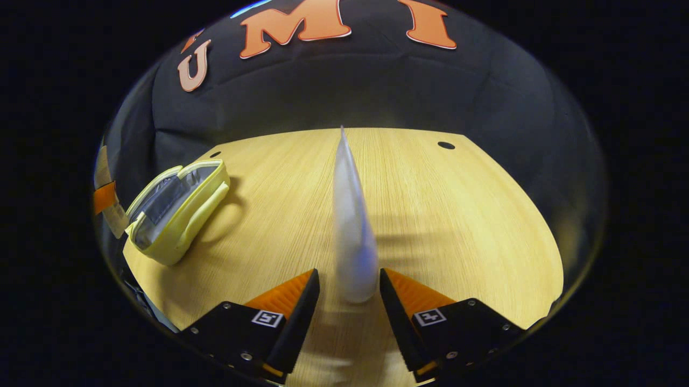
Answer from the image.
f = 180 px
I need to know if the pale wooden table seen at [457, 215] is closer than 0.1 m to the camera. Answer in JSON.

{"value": false}

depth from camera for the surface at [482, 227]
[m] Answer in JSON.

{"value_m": 0.201}

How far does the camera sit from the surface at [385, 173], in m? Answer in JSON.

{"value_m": 0.331}

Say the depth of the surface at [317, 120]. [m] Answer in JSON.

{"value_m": 0.540}

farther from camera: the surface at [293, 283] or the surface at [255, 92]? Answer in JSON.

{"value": "surface at [255, 92]"}

